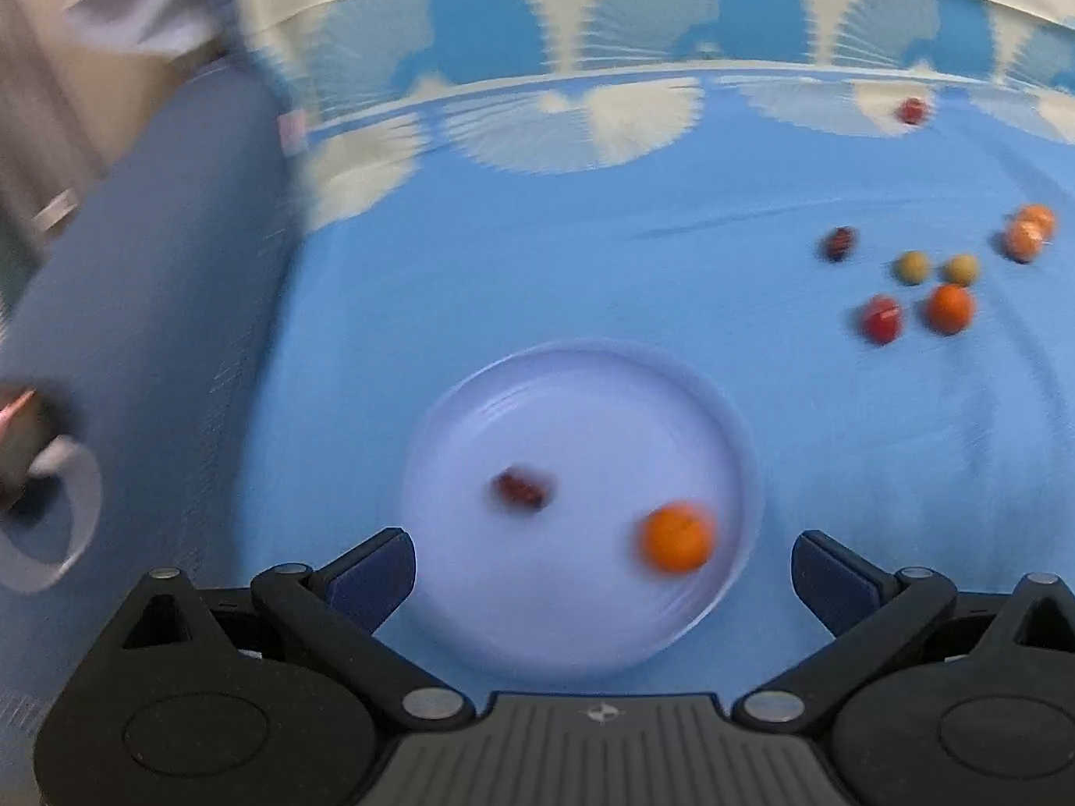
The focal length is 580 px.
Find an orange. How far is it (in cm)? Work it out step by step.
Location: (678, 536)
Opposite edges: (640, 537), (714, 537)
Span in pixels = 714 - 640 = 74 px
Physical span ≈ 3.8 cm
Depth = focal length * physical span / span in pixels = 580 * 3.8 / 74 = 29.8 cm
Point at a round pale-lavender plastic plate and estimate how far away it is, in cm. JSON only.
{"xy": [552, 593], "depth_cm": 29.1}
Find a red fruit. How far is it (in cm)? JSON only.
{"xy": [881, 318], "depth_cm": 36.0}
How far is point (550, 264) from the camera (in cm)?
44.4
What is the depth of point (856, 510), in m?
0.305
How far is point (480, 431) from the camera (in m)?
0.348
